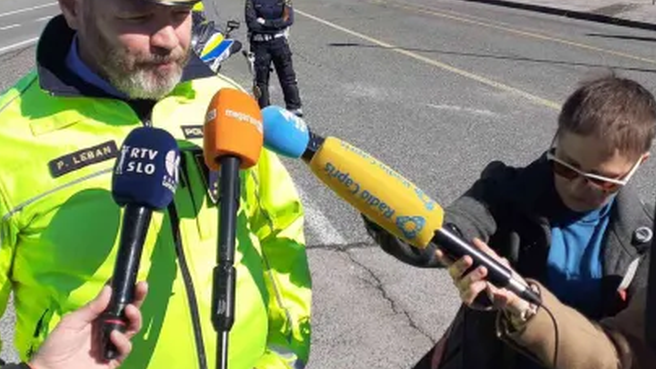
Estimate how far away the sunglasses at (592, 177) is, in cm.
127.5
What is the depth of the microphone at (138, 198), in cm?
87.3
